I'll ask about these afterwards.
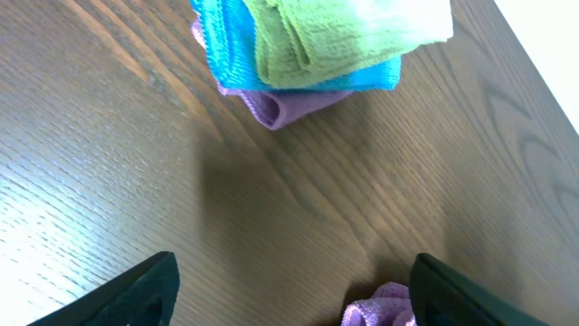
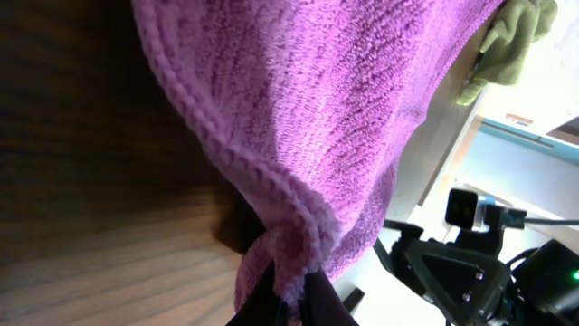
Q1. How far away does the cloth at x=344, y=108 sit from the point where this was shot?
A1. 11.6 centimeters.

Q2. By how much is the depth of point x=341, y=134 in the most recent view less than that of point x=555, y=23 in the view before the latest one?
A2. 23.3 centimeters.

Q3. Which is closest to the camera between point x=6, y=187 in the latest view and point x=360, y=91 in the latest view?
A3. Point x=6, y=187 in the latest view.

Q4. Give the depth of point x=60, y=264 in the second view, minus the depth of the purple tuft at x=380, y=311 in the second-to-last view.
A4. -17.3 centimeters.

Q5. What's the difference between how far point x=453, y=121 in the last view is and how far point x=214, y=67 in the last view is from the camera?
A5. 56.4 centimeters.

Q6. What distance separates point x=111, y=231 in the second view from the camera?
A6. 7.6 centimeters.

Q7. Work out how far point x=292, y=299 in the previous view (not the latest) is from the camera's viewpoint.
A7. 23.1 centimeters.

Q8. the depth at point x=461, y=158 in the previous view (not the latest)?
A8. 32.2 centimeters.

